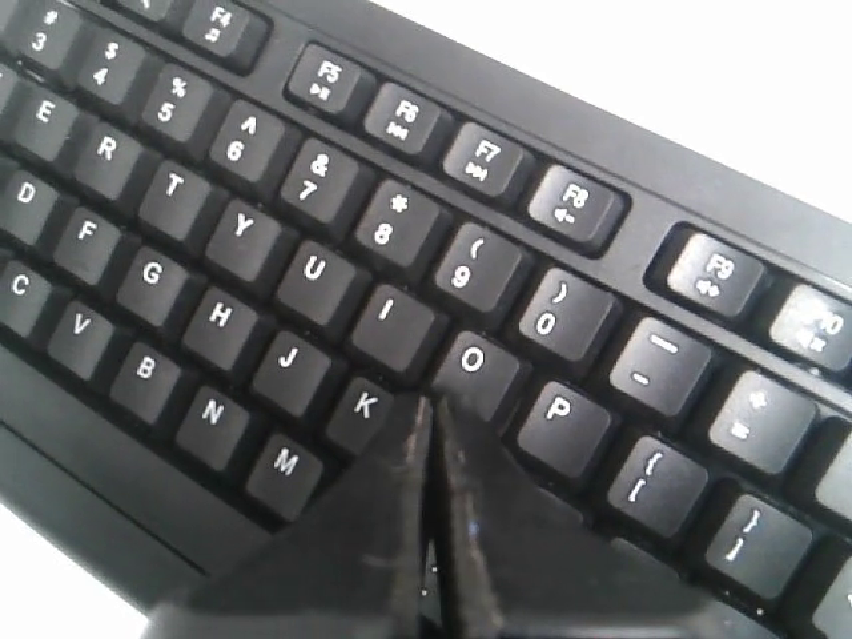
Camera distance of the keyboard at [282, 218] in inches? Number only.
5.6
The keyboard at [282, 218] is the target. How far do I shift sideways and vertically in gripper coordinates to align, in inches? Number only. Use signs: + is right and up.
-1.3, 1.5
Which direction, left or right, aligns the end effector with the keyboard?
left
